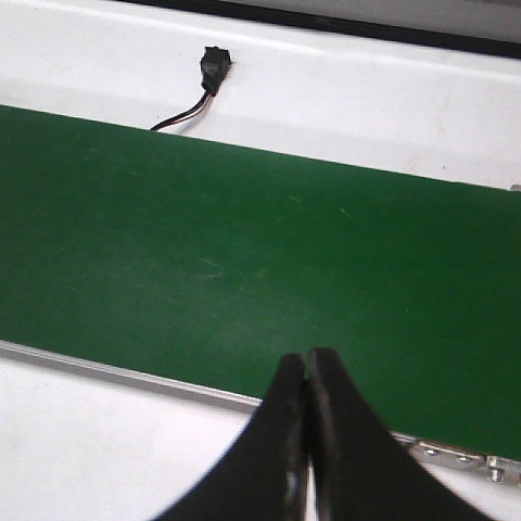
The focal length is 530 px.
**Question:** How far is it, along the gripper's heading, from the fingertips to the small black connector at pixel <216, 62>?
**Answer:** roughly 36.6 cm

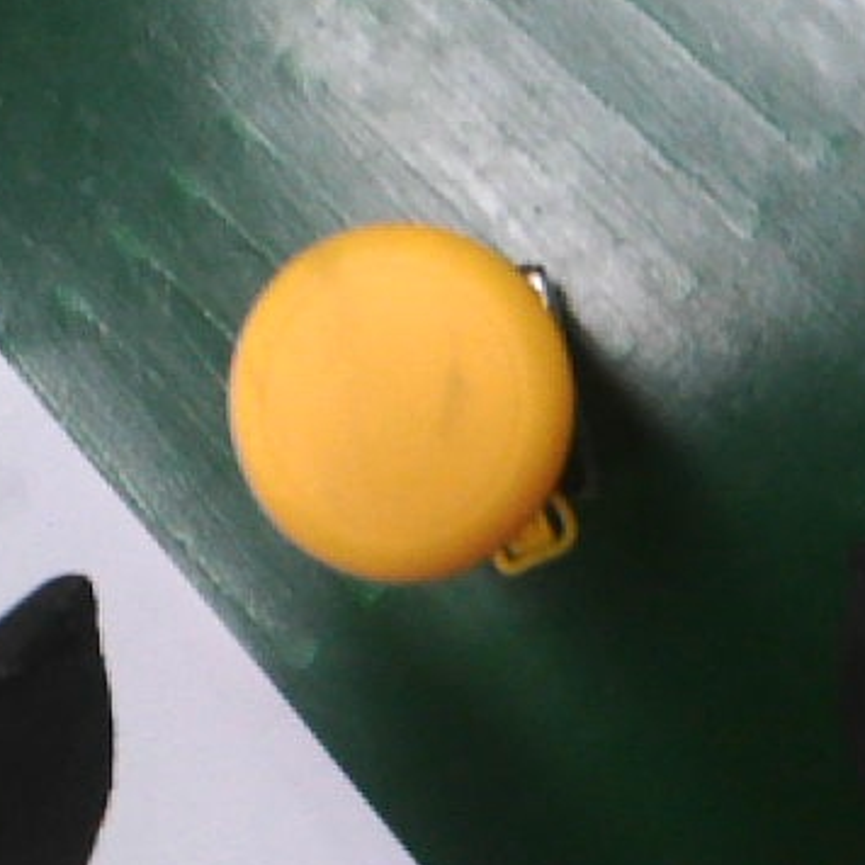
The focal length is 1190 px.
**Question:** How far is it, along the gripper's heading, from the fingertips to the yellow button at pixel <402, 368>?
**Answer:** roughly 2.0 cm

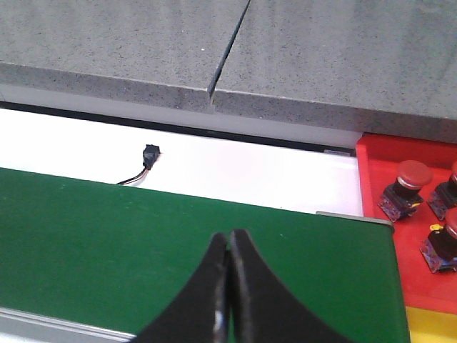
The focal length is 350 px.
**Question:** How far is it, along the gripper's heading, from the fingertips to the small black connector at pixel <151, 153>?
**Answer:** roughly 38.6 cm

